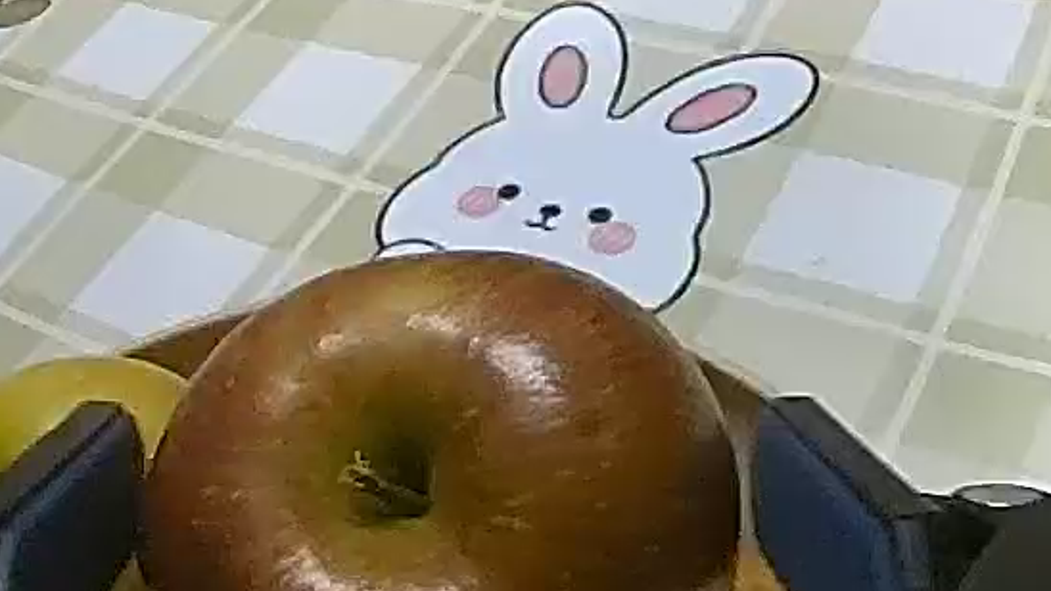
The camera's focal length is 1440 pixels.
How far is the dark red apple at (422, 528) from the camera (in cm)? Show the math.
Real size ≈ 5.4 cm
Endpoints: (149, 581), (737, 469)
Size in the image = √((737 − 149)² + (581 − 469)²) = 599 px
Distance = focal length × real size ÷ size in the image = 1440 × 5.4 ÷ 599 = 13.0 cm
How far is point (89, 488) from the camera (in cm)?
11.8
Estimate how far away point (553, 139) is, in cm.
31.4
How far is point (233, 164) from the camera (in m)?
0.335
